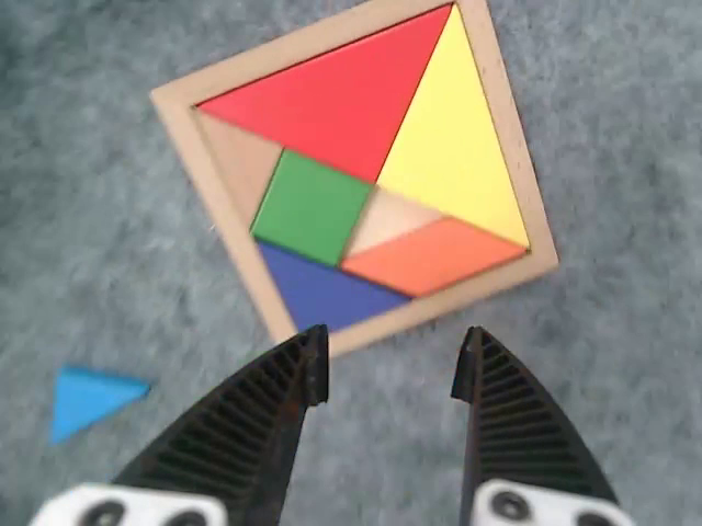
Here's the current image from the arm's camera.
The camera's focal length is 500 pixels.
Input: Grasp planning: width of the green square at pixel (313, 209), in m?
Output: 0.038
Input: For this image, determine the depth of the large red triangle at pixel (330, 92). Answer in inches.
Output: 7.5
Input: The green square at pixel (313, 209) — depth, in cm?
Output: 20.0
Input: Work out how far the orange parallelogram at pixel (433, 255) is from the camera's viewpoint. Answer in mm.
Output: 211
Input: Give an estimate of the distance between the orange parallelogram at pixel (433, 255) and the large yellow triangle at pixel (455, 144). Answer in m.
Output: 0.047
